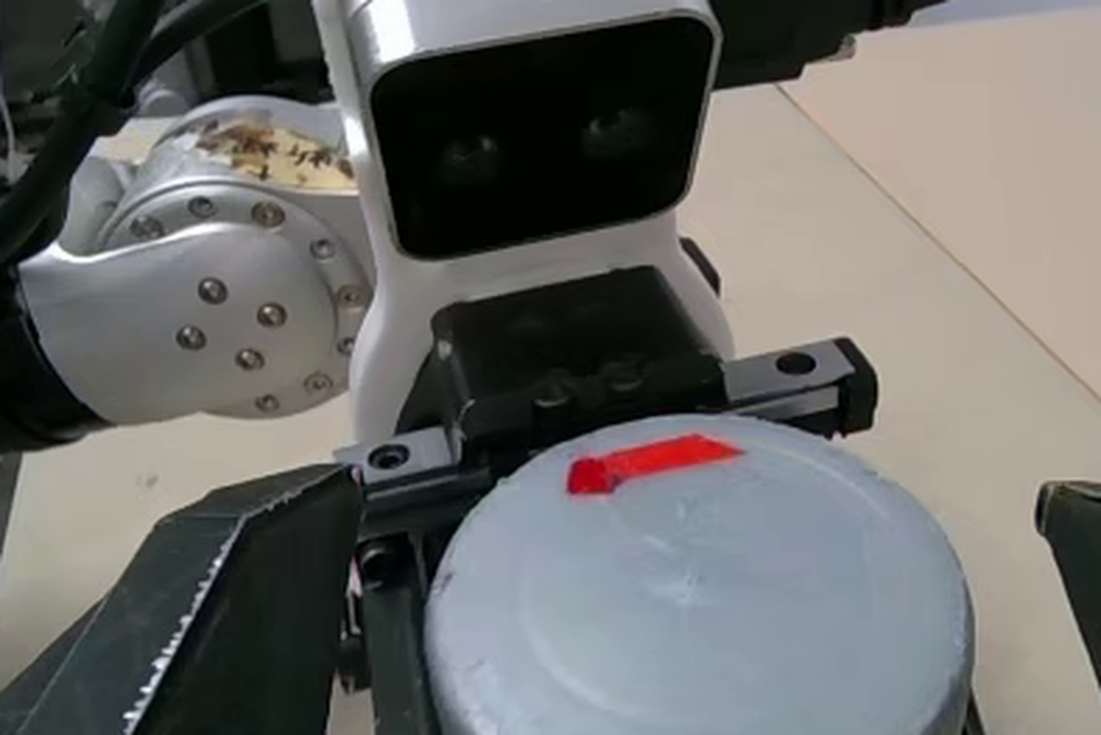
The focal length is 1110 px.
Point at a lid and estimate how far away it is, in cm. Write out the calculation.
Pixel: (694, 632)
Endpoints: (428, 655), (971, 655)
Apparent size = 971 - 428 = 543 px
Actual size ~ 4.5 cm
Distance = focal length * actual size / apparent size = 1110 * 4.5 / 543 = 9.2 cm
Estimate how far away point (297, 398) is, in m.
0.242
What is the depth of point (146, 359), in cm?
22.9
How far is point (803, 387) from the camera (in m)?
0.155
